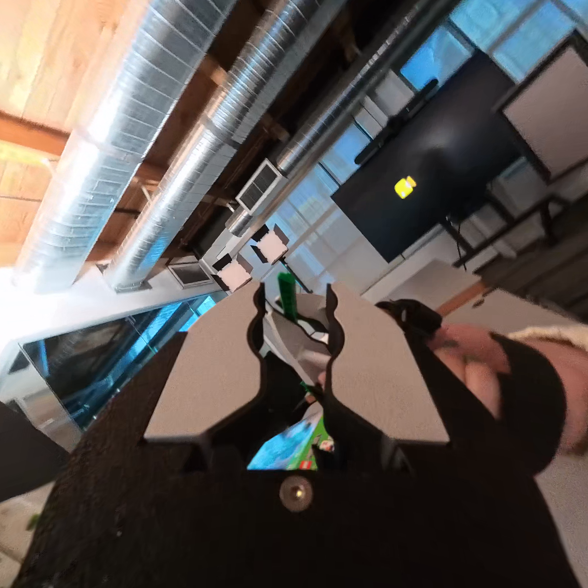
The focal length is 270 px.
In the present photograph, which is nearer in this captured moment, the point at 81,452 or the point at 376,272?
the point at 81,452

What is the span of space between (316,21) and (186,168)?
156.1 centimetres

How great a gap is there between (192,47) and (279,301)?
7.796ft

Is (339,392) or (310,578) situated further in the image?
(339,392)

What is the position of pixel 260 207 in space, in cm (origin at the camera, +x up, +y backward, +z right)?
(120.5, -387.7, -47.4)

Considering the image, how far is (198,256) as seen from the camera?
489.1cm

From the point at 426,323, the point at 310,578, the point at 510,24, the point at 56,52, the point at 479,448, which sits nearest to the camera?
the point at 310,578

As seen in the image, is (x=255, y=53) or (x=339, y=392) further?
(x=255, y=53)

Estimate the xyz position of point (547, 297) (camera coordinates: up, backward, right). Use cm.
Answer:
(-2.9, -202.6, 188.7)

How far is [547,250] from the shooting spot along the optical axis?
2.742 meters

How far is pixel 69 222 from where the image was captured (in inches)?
86.97

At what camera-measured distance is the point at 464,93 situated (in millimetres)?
2426

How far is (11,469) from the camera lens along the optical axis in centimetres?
38.2

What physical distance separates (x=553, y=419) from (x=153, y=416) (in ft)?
0.542

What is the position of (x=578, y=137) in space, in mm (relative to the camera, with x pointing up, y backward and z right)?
(439, -784, 800)

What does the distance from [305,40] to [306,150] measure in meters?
1.362

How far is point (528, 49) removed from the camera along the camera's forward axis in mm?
3341

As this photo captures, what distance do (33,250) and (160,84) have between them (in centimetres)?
170.7

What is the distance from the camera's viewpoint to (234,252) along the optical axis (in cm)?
492.5

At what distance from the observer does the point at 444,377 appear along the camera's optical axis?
0.252 ft

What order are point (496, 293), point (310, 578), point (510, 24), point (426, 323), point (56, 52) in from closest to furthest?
1. point (310, 578)
2. point (426, 323)
3. point (496, 293)
4. point (56, 52)
5. point (510, 24)

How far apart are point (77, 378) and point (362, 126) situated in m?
6.082

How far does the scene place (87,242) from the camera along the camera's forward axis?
8.153ft
